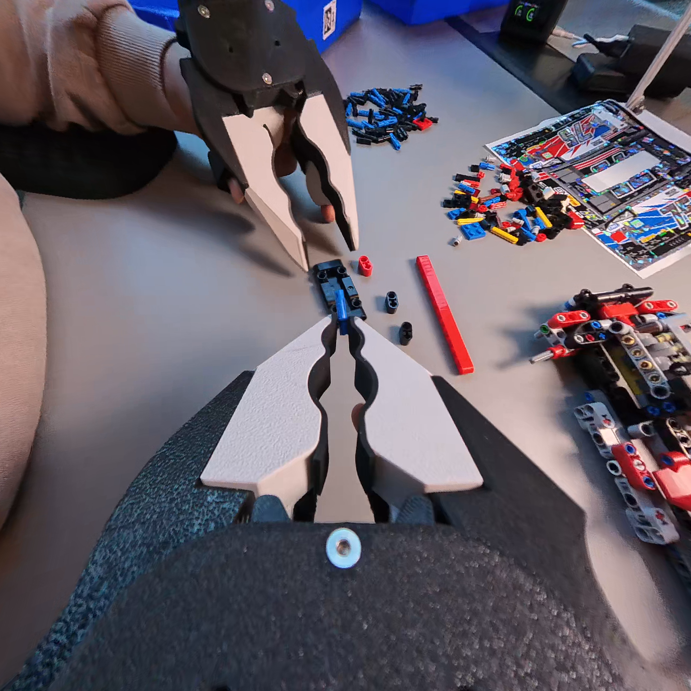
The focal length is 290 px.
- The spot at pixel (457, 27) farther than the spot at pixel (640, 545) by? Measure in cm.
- 31.2 cm.
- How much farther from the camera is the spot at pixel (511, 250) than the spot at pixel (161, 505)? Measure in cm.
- 19.0 cm.
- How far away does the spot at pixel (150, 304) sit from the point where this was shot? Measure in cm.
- 21.1 cm.
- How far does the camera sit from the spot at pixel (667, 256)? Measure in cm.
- 24.9 cm.
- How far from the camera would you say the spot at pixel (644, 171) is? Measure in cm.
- 29.0 cm.
